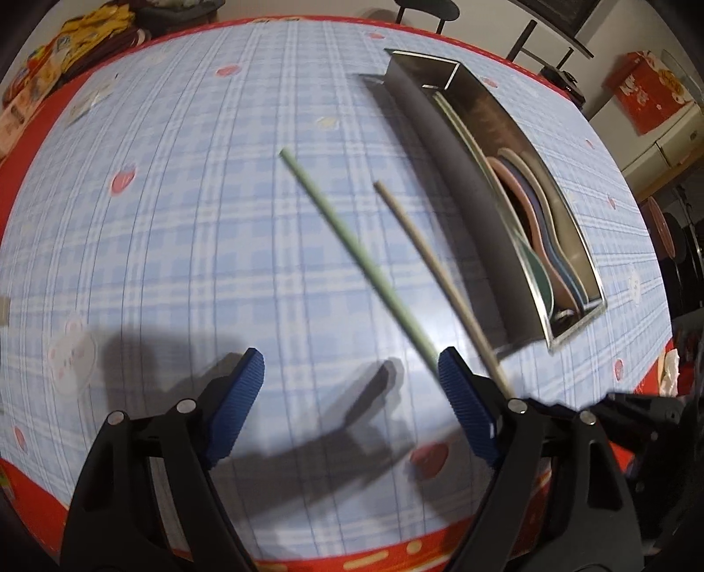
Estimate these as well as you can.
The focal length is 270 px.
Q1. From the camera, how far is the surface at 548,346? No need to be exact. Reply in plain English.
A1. Along the camera's viewing axis, the surface at 548,346 is 12 cm out.

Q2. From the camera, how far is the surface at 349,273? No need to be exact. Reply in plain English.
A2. Along the camera's viewing axis, the surface at 349,273 is 15 cm out.

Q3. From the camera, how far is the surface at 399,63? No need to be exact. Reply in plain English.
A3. Along the camera's viewing axis, the surface at 399,63 is 18 cm out.

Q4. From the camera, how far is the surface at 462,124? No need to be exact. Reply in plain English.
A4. Along the camera's viewing axis, the surface at 462,124 is 20 cm out.

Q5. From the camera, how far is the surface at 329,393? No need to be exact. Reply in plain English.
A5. Along the camera's viewing axis, the surface at 329,393 is 13 cm out.

